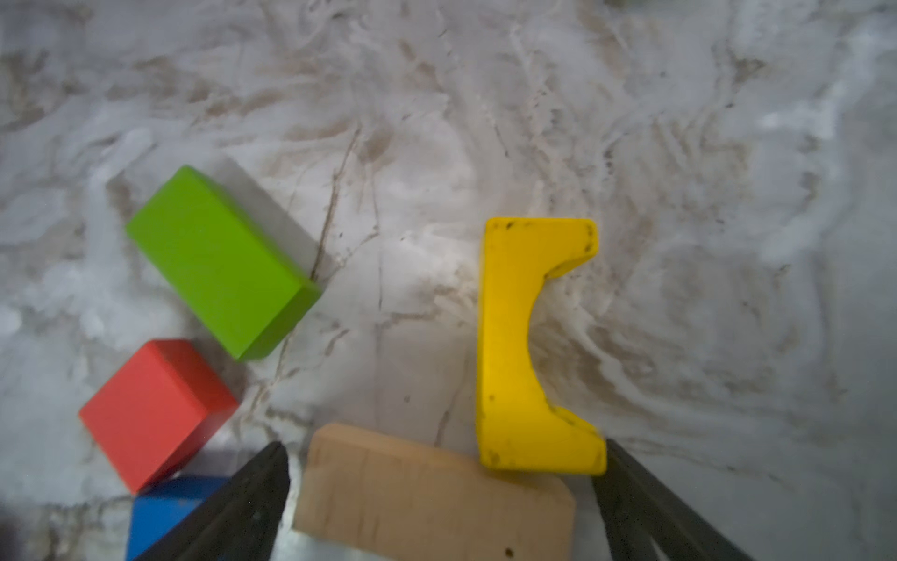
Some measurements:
[request] Range to the cropped tan bar at pixel x=432, y=500? I need it in cm. Round it. Answer in a sentence.
[reply] From the viewpoint of this photo, the cropped tan bar at pixel x=432, y=500 is 9 centimetres away.
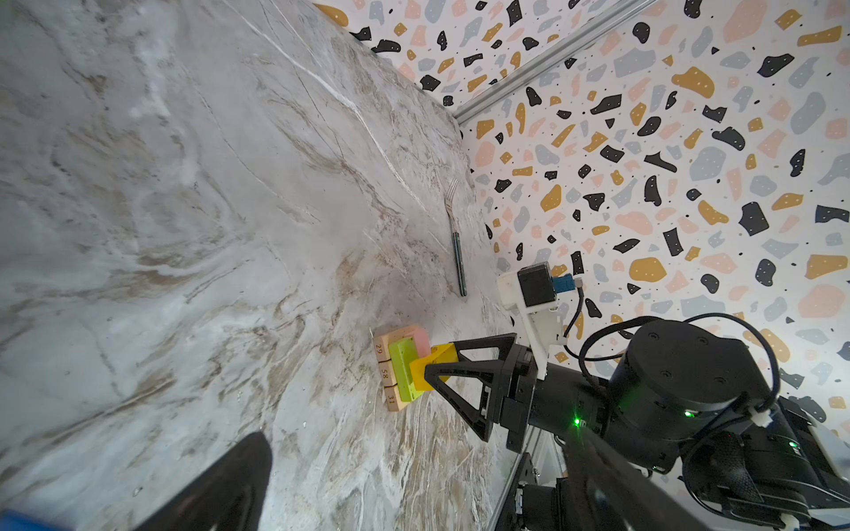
[request] Range to the tower at pixel x=399, y=367? I need it in cm. Round it. Answer in a sentence.
[reply] From the viewpoint of this photo, the tower at pixel x=399, y=367 is 32 centimetres away.
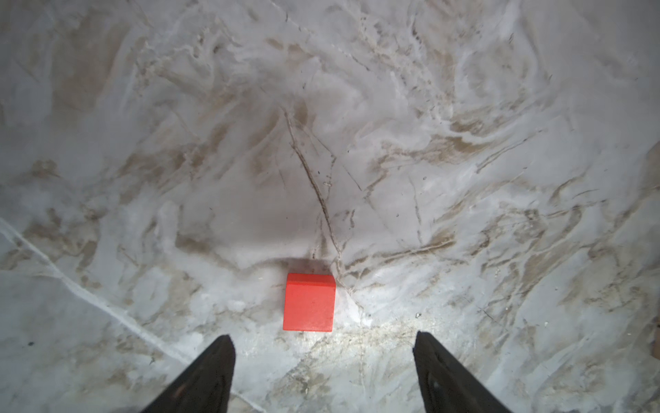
[request] Range to the red cube? I need it in cm. Round it. Answer in a sentence.
[reply] From the viewpoint of this photo, the red cube is 14 centimetres away.
